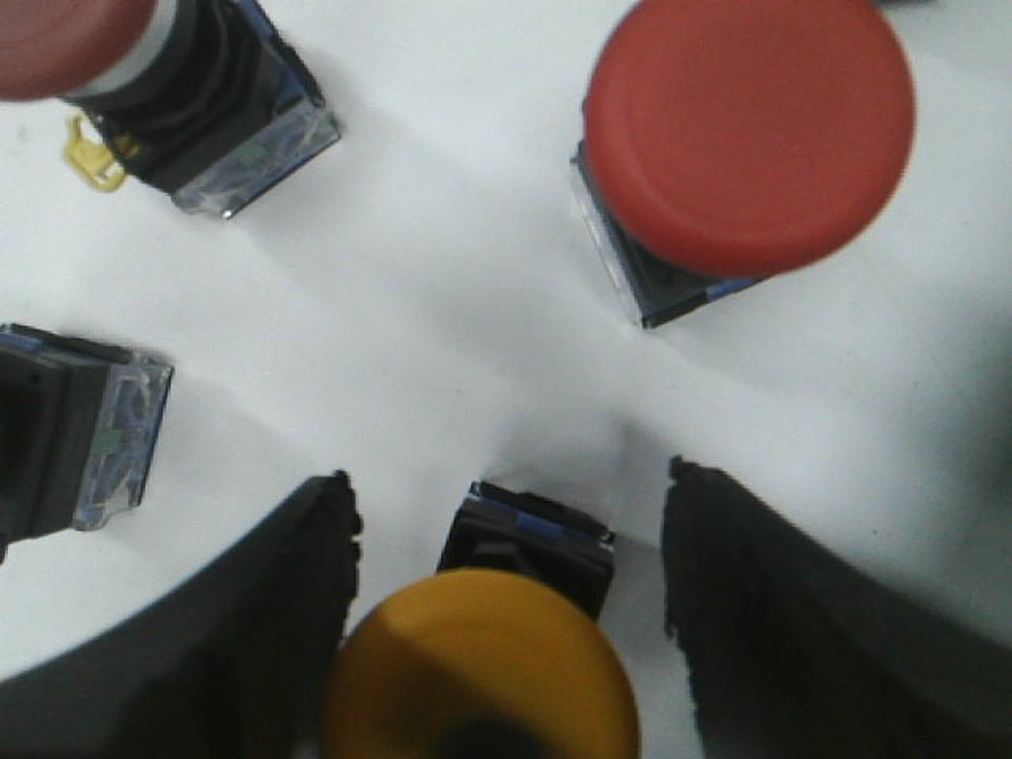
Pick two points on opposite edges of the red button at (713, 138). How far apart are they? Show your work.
Actual size ~ 3.8 cm
Edges: (585, 138), (911, 138)
Apparent size = 911 - 585 = 326 px
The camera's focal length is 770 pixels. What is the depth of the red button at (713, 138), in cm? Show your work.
Distance from the camera = focal length * actual size / apparent size = 770 * 3.8 / 326 = 9.0 cm
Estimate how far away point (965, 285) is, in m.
0.161
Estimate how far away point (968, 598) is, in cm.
15.8
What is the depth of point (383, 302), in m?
0.169
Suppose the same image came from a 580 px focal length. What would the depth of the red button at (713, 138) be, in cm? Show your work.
Distance from the camera = focal length * actual size / apparent size = 580 * 3.8 / 326 = 6.8 cm
